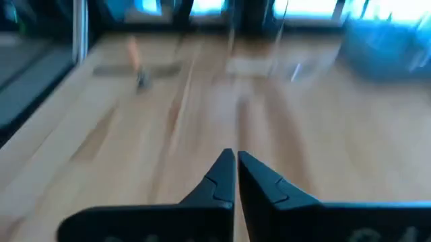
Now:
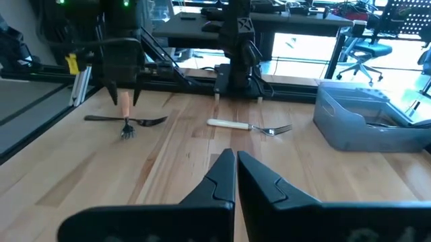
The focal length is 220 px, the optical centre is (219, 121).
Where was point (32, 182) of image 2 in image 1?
[59, 140]
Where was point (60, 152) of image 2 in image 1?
[78, 109]
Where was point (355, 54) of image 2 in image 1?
out of view
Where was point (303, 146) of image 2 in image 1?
[331, 86]
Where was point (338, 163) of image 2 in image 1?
[370, 103]
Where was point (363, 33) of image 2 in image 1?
out of view
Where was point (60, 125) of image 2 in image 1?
[70, 80]
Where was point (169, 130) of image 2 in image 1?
[187, 78]
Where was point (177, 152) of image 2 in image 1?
[200, 100]
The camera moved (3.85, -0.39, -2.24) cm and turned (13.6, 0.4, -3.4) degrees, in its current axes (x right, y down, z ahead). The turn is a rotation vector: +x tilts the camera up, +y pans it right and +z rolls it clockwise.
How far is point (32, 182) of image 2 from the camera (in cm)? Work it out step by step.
In image 1: (59, 140)
Lens distortion: small
Corrected for the turn = (59, 140) rotated by (-13.6, -0.4, 3.4) degrees = (47, 185)
Shift in x = 47 - 32 = 15 px
Pixels from centre = 47 - 219 = -172 px
Depth = (focal length · move right - pixels from centre · move ahead) / shift = (220 · 3.85 - (-172) · (-2.24)) / 15 = (847 - 385.28) / 15 = 461.72 / 15 = 30.8 cm
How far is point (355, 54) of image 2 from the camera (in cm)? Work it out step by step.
In image 1: out of view, so can't triangulate
Depth by eye ≈ 302.2 cm
